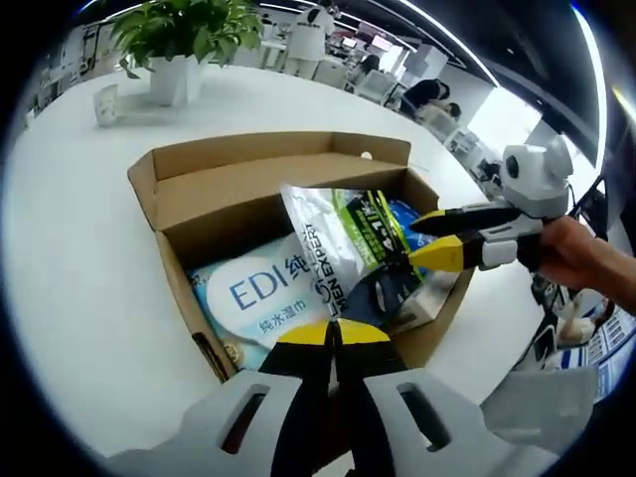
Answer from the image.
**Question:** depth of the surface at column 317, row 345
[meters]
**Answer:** approximately 0.084 m

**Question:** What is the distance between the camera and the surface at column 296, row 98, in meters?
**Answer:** approximately 0.547 m

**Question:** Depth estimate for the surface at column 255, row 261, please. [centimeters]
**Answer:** approximately 13.5 cm

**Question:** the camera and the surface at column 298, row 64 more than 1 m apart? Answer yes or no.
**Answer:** yes

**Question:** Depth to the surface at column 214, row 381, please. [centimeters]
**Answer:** approximately 11.7 cm

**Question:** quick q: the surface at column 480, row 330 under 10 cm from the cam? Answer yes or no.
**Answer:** no

